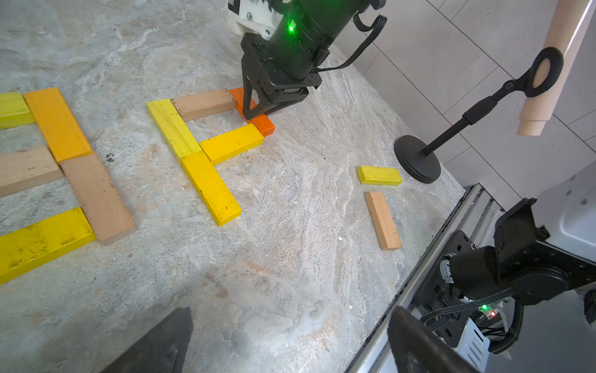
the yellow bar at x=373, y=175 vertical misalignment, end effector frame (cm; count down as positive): 4.9
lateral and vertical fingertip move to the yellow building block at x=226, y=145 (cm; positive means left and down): (8.4, -1.7)
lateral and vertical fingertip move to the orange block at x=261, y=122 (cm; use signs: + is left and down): (4.3, -3.7)
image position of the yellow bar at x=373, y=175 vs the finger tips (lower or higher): higher
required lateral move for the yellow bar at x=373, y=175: right
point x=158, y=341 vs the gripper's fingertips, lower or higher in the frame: lower
